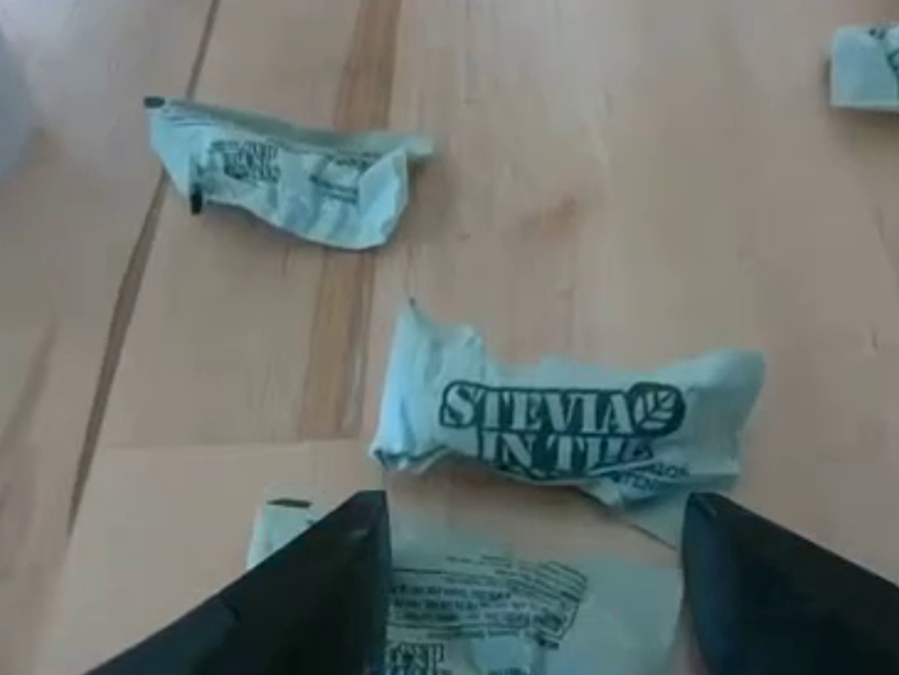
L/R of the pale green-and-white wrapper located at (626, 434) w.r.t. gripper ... right
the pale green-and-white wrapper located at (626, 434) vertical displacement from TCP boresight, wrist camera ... 1.3 cm up
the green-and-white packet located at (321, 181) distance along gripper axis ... 4.9 cm
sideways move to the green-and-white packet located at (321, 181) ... 3.6 cm left
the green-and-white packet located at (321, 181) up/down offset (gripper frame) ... 4.2 cm up
